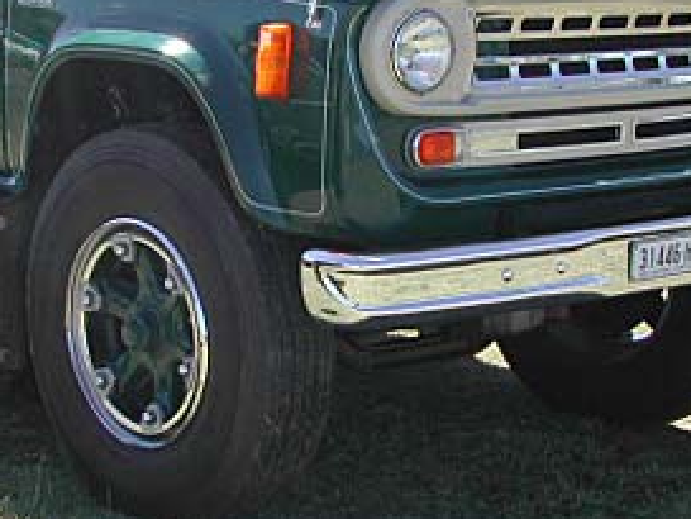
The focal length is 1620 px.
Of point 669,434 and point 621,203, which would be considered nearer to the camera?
point 621,203

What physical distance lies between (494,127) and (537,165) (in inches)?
8.1

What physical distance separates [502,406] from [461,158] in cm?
210

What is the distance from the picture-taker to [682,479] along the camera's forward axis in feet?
16.9

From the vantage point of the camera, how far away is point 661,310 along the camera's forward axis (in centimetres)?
557

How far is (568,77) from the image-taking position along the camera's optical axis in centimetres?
417

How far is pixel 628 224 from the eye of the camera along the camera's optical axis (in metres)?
4.38

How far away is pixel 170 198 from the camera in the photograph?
13.8 ft

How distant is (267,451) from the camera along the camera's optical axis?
13.5ft

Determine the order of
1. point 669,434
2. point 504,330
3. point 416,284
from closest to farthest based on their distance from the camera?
point 416,284, point 504,330, point 669,434

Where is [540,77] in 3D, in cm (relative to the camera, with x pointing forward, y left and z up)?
(413, -49, 46)

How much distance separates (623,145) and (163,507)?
5.13ft

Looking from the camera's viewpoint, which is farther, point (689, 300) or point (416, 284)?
point (689, 300)

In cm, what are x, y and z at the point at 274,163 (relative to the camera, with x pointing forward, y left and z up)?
(395, 17, 23)

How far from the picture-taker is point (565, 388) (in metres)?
5.79

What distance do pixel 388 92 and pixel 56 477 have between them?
1767 mm

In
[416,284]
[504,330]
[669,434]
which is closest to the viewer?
[416,284]

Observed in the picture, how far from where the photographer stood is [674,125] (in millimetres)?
4491

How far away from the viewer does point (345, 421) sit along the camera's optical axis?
221 inches

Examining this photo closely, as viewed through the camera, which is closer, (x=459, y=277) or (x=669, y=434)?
(x=459, y=277)

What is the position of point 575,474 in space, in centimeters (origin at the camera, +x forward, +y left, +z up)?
(514, -71, -66)

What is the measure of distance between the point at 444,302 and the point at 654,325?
195 centimetres

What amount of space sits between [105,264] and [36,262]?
275 millimetres
